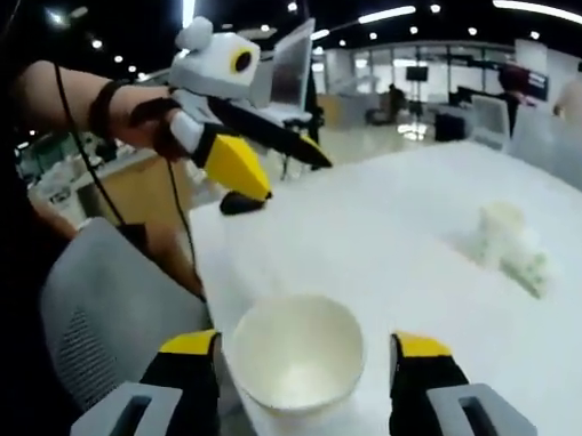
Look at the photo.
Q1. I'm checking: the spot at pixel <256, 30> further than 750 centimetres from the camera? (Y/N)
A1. N

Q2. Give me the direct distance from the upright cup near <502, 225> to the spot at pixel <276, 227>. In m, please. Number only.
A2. 0.353

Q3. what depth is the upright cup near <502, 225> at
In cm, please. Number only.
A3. 22.3

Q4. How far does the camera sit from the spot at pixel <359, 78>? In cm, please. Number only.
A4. 516.6

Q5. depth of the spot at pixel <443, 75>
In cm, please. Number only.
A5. 391.6

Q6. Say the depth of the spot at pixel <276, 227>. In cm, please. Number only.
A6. 41.9

